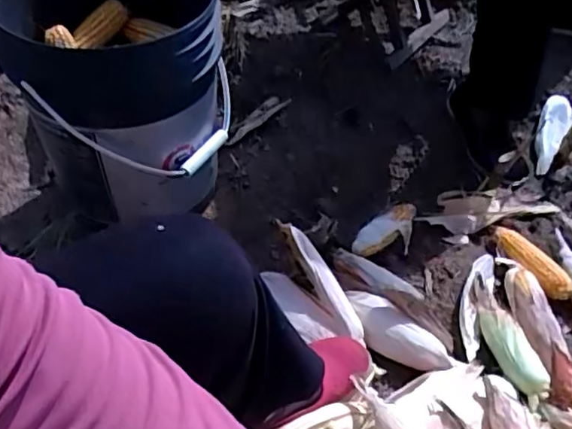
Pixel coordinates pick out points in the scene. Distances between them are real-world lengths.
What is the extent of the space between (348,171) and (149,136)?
447 mm

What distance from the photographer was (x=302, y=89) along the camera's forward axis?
1290 mm

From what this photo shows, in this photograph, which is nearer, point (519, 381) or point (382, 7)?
point (519, 381)

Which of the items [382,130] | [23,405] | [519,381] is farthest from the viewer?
[382,130]

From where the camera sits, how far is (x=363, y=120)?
128.0cm

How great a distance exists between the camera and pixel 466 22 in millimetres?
1579

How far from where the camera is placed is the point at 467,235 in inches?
43.15

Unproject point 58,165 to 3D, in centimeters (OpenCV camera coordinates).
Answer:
(-35.7, -7.7, 93.2)

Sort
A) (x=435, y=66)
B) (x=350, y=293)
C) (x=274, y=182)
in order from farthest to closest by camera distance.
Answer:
(x=435, y=66)
(x=274, y=182)
(x=350, y=293)

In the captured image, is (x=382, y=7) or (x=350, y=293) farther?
(x=382, y=7)

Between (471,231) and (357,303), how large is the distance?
0.341 m

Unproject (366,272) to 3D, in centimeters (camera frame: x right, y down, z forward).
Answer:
(13.2, 9.5, 96.8)

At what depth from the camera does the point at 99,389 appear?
0.318m

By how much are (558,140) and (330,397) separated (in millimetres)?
834

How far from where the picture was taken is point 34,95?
2.576ft

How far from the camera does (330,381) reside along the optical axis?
0.780m

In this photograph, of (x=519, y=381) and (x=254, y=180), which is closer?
(x=519, y=381)

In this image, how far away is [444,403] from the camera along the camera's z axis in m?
0.784

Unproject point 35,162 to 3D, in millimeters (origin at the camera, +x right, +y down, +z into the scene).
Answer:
(-479, -98, 1138)

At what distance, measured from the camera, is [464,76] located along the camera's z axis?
52.83 inches

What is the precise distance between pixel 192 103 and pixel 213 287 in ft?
1.010

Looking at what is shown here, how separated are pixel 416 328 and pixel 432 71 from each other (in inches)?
30.40

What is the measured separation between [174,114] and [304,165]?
39.2cm
